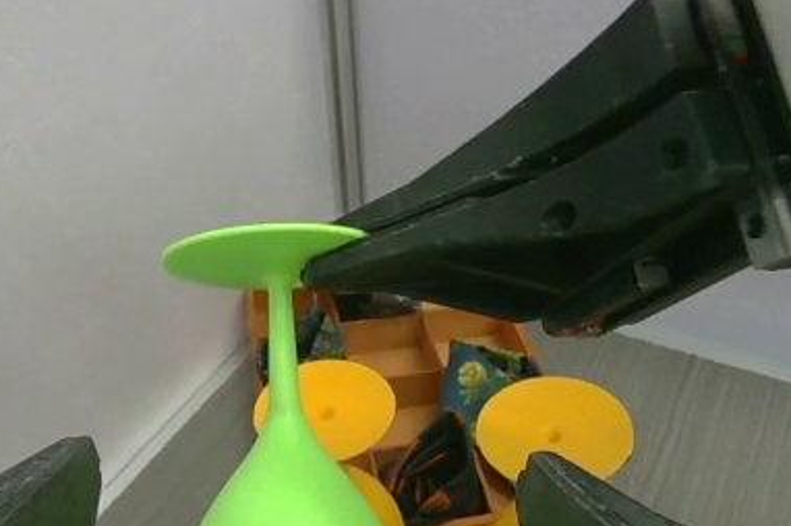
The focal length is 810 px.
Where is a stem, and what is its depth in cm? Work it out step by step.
Pixel: (282, 340)
Endpoints: (279, 280), (285, 410)
Size in the image = sqrt((285 - 279)**2 + (410 - 280)**2) = 130 px
True size ~ 4.1 cm
Depth = focal length * true size / size in the image = 810 * 4.1 / 130 = 25.5 cm
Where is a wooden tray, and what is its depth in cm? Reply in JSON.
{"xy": [406, 346], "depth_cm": 82.7}
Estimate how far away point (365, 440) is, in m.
0.416
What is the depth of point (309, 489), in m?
0.233
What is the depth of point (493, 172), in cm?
22.0
